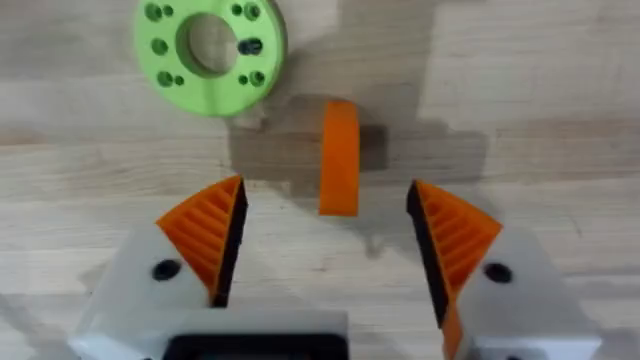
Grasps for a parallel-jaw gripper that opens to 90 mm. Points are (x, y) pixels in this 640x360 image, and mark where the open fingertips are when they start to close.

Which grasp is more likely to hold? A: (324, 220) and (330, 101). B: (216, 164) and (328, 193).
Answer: A

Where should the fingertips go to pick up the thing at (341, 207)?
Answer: [[301, 155], [377, 161]]

